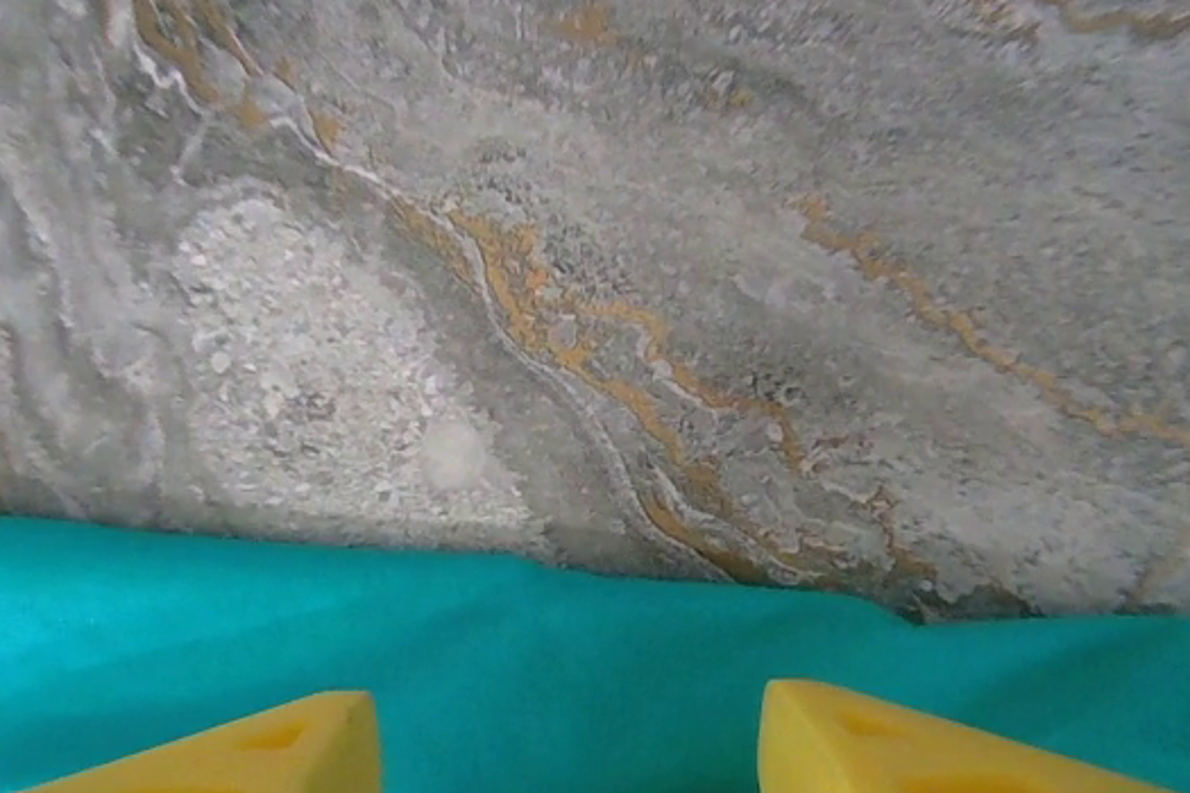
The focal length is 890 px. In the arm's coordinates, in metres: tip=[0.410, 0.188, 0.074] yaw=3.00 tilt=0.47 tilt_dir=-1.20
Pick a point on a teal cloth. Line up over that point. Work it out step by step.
Teal cloth: pixel (570, 714)
Spot straight below the gripper: (641, 606)
Gap right in the image ≈ -0.011 m
Gap up in the image ≈ -0.017 m
Image right, in the arm's axes = (cos(yaw), sin(yaw)) = (cos(3.00), sin(3.00)) = (-0.990, 0.141)
Image up, in the arm's axes = (-sin(yaw), cos(yaw)) = (-0.141, -0.990)
Move = gap right × image right + gap up × image up = -0.011 × (-0.990, 0.141) + (-0.017) × (-0.141, -0.990) = (0.013, 0.015) m
Goal = tip + move = (0.410, 0.188) + (0.013, 0.015) = (0.423, 0.203) m
Distance to move = √(0.013² + 0.015²) = 0.01985 m
Already lined up (within 0.02 m)? 0.01985 < 0.02, so yes
